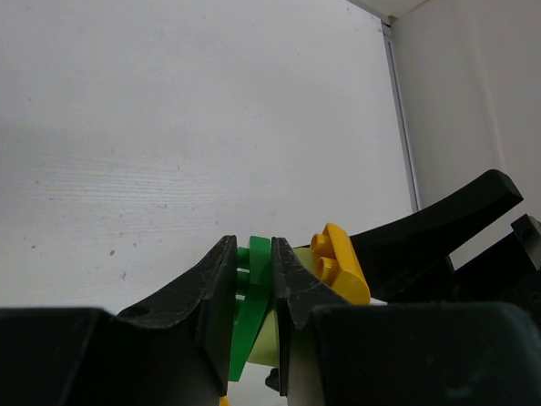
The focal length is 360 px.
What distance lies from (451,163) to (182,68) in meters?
0.571

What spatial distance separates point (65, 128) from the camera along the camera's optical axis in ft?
1.199

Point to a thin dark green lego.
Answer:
(251, 297)

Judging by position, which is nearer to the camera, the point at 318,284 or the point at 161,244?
the point at 318,284

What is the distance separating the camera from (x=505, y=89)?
0.665 m

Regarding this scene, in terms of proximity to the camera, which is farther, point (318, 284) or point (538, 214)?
point (538, 214)

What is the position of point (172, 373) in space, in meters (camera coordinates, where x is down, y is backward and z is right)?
(0.027, -0.056, -0.016)

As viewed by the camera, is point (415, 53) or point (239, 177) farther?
point (415, 53)

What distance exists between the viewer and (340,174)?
2.000 feet

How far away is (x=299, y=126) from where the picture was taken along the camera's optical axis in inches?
22.53

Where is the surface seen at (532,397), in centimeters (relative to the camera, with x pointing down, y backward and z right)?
(1.6, -2.9, 2.2)

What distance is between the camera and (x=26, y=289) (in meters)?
0.320

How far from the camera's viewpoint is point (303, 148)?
0.568 meters

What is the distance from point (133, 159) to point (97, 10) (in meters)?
0.181

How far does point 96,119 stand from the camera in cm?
38.6

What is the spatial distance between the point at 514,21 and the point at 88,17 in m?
0.716

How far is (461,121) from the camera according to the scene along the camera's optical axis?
2.386ft

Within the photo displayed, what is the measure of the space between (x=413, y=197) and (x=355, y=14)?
1.307 feet

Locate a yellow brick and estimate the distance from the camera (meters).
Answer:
[340, 260], 0.143 meters
